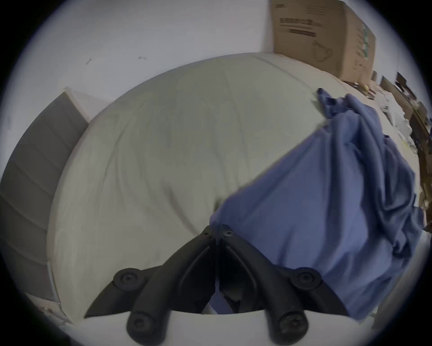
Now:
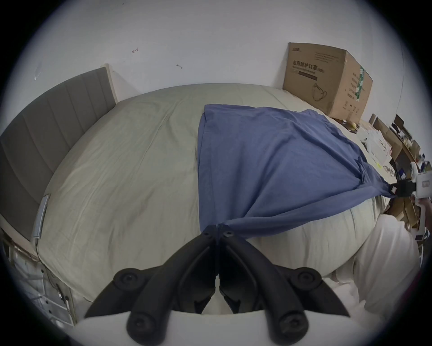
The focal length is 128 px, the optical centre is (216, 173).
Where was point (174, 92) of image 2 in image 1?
[140, 90]
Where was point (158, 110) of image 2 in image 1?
[116, 127]
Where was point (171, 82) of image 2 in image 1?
[138, 78]
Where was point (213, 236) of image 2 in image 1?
on the gripper
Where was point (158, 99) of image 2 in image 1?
[121, 107]
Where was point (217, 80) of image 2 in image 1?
[191, 59]
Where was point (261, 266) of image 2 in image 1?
on the gripper
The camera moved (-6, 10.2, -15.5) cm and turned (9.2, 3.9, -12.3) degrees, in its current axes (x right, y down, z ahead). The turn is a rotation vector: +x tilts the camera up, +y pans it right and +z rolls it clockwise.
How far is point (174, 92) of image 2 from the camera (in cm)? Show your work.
Same point in image 1: (140, 90)
Lens distortion: too large to triangulate
Estimated depth: about 67.0 cm
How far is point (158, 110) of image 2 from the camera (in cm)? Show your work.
Same point in image 1: (116, 127)
Lens distortion: too large to triangulate
Estimated depth: about 46.0 cm
